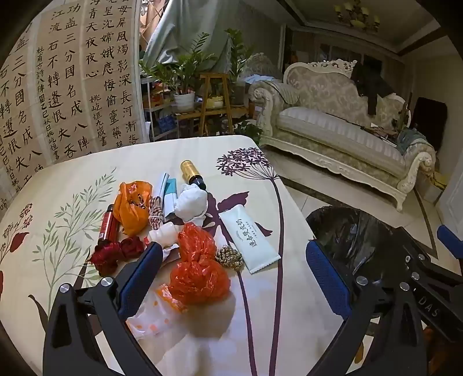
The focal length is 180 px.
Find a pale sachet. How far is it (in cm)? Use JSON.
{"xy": [249, 240], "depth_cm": 19.3}
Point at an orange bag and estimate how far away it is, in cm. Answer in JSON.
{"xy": [130, 210], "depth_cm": 18.4}
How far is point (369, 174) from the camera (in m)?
1.199
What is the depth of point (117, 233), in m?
0.196
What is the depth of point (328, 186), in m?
1.338
